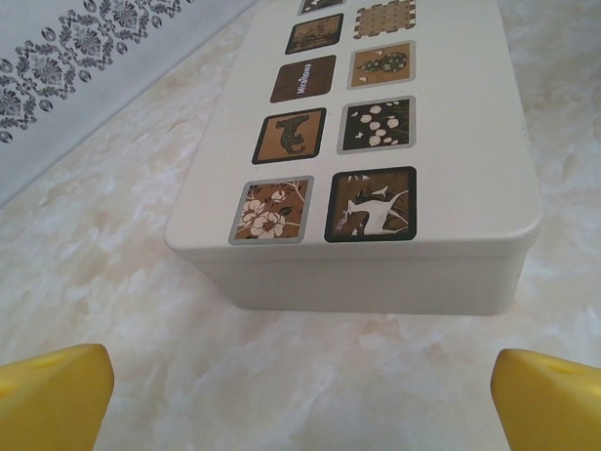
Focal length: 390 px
Query: Work out how far the white box at (382, 137) is from the spot at pixel (491, 244).
Result: Approx. 75 mm.
Query: How far do you reckon the spot at pixel (266, 194) is from the spot at pixel (241, 316)?
Result: Approx. 102 mm.
Query: Is the white box at (382, 137) further away from the camera than the spot at pixel (241, 316)? Write 1 for yes and 0 for no.
Result: 0
Query: Quick check: how far is the spot at pixel (264, 272) from the spot at pixel (403, 440)?
Result: Approx. 108 mm.
